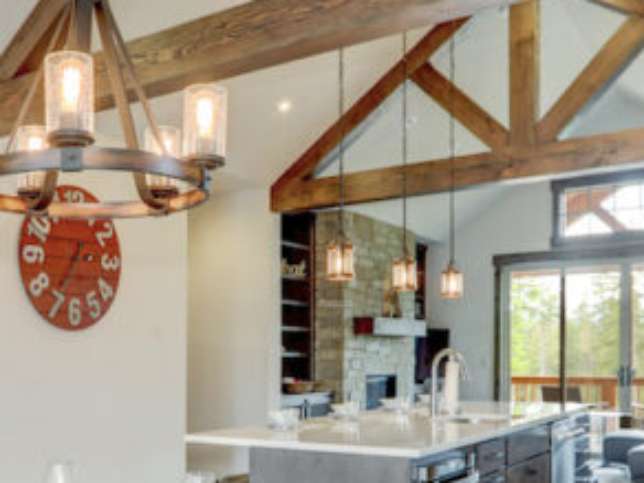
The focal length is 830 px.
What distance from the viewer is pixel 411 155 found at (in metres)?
7.72

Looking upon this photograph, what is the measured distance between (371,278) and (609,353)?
330 cm

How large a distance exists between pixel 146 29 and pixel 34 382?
236cm

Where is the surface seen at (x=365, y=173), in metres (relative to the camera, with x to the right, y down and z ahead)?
(0.33, -0.57, 7.28)

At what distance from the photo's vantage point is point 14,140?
2.45m

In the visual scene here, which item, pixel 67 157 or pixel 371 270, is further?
pixel 371 270

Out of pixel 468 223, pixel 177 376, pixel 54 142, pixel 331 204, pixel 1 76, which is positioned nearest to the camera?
pixel 54 142

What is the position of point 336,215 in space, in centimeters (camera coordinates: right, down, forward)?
(10, -25, 825)

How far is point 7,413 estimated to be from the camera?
4.64 meters

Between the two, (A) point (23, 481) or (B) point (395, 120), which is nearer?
(A) point (23, 481)

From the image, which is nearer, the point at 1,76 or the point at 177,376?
the point at 1,76

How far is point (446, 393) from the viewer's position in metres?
5.12

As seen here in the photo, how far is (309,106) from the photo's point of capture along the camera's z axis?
274 inches

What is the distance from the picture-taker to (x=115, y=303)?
217 inches

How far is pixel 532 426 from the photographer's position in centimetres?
471

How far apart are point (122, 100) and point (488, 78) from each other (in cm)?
525

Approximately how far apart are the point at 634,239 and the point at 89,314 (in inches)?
286

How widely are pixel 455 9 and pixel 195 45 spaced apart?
4.11 feet

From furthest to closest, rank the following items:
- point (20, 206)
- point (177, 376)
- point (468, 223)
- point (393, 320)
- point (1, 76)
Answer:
point (468, 223) → point (393, 320) → point (177, 376) → point (1, 76) → point (20, 206)

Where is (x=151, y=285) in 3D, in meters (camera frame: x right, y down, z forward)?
(-1.23, 0.31, 5.81)

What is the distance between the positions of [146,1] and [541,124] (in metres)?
3.16

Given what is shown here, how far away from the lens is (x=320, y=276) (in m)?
8.02

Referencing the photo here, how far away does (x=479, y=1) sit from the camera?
3.45 m
